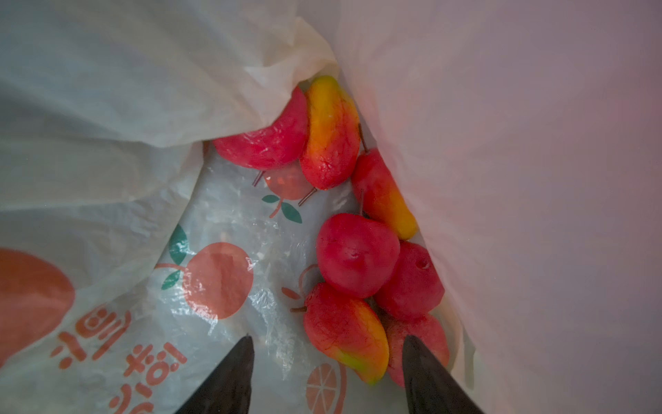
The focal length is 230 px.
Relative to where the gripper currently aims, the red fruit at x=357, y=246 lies 2 cm to the right and 0 cm up.
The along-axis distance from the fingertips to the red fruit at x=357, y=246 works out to 6 cm.
